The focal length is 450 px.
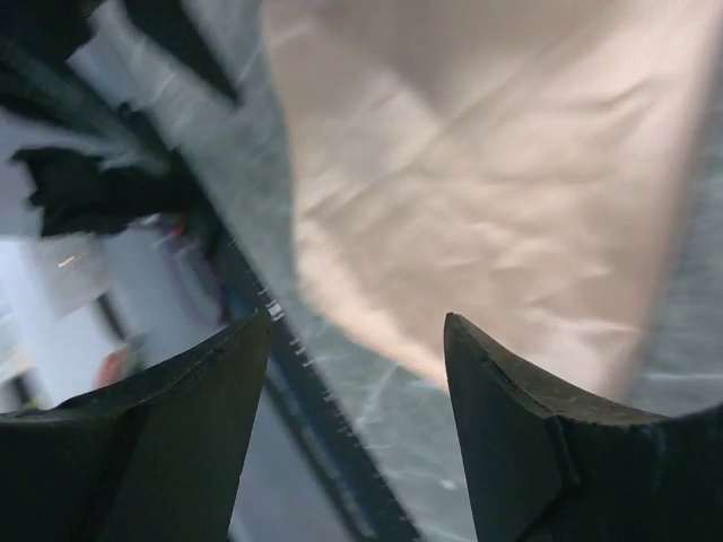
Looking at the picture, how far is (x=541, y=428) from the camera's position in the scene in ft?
0.215

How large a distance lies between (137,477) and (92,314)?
1.270 metres

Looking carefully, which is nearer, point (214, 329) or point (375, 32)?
point (375, 32)

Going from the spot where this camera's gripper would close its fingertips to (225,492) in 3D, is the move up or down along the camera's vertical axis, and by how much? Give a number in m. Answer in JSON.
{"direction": "down", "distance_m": 0.037}

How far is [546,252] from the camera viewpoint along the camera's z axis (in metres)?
0.222

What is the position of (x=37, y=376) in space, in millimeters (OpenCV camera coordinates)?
(-1550, 504, 2047)

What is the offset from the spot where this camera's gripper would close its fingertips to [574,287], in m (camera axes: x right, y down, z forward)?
(0.105, -0.009, 0.068)

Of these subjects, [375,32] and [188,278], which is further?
[188,278]

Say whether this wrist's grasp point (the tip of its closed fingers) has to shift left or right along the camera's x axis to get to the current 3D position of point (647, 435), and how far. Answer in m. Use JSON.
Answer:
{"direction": "right", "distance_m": 0.032}

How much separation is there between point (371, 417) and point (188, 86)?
0.363m

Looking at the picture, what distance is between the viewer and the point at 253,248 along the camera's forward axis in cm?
43.8

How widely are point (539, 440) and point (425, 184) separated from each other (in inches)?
8.33

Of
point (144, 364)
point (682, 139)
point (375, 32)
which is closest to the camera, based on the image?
point (682, 139)

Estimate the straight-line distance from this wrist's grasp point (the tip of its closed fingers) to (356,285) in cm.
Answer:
18.9

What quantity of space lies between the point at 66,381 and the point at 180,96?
1584mm

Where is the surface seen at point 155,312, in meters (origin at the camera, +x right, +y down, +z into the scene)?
(-0.358, 0.073, 0.736)

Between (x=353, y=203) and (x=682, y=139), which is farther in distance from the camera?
(x=353, y=203)

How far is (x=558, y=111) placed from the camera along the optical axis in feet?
0.652

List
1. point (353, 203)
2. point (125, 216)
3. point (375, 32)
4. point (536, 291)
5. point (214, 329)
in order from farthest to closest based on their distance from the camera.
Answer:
point (214, 329) > point (125, 216) > point (353, 203) > point (375, 32) > point (536, 291)

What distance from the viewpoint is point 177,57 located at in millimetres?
200

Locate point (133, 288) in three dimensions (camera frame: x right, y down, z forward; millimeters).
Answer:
(-424, 36, 791)

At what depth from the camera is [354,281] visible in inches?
13.34

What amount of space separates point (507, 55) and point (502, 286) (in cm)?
11.7

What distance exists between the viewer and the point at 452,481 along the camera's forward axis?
0.324m

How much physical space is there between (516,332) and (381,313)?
108 millimetres

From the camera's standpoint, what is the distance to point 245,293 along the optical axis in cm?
47.2

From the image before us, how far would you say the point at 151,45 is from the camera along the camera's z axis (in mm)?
205
